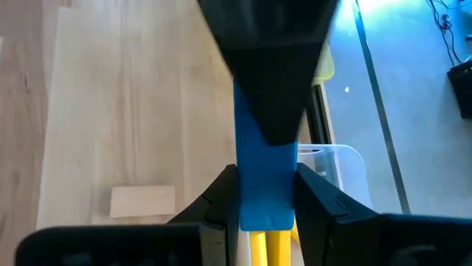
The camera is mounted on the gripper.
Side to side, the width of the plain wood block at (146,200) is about 2.9 centimeters.
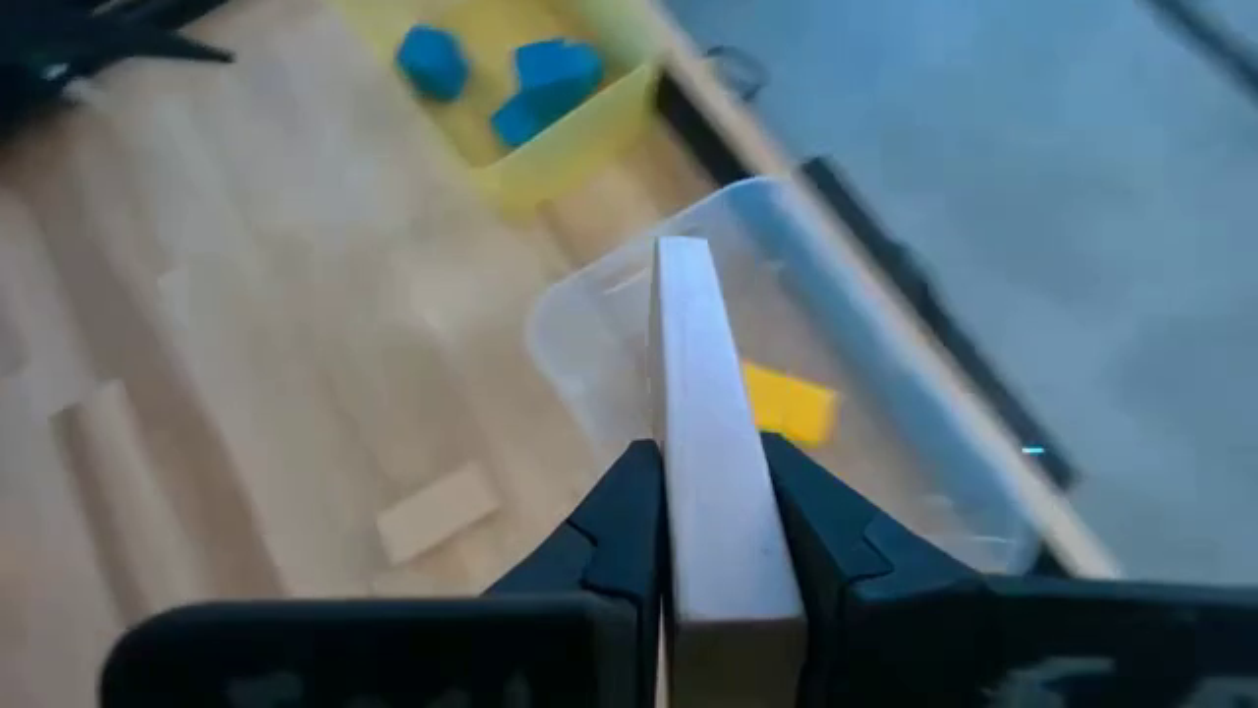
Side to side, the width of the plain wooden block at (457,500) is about 2.9 centimeters.
